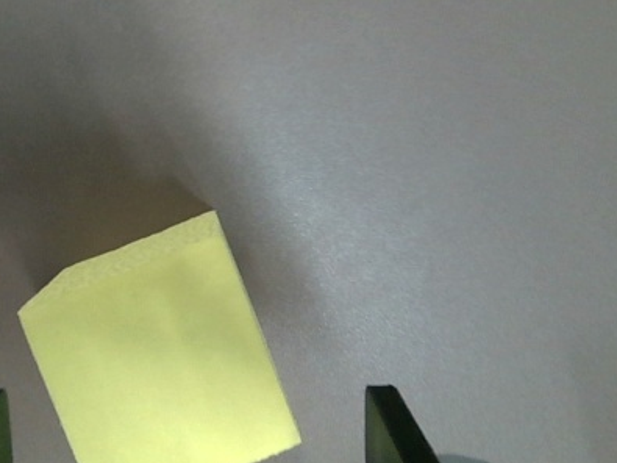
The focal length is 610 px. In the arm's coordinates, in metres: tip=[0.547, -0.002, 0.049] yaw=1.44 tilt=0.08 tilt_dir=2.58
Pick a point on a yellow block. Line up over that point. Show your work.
Yellow block: at (142, 333)
Spot straight below the gripper: (188, 396)
Gap right in the picture ~ -0.012 m
Gap up in the picture ~ 0.019 m
Picture right, in the arm's axes = (cos(yaw), sin(yaw)) = (cos(1.44), sin(1.44)) = (0.130, 0.991)
Picture up, in the arm's axes = (-sin(yaw), cos(yaw)) = (-0.991, 0.130)
Move = gap right * picture right + gap up * picture up = -0.012 * (0.130, 0.991) + 0.019 * (-0.991, 0.130) = (-0.020, -0.009) m
Goal = tip + move = (0.547, -0.002) + (-0.020, -0.009) = (0.527, -0.011) m
Distance to move = sqrt((-0.020)**2 + (-0.009)**2) = 0.022 m
Lined up before the move (within 0.02 m)? 0.022 >= 0.02, so no
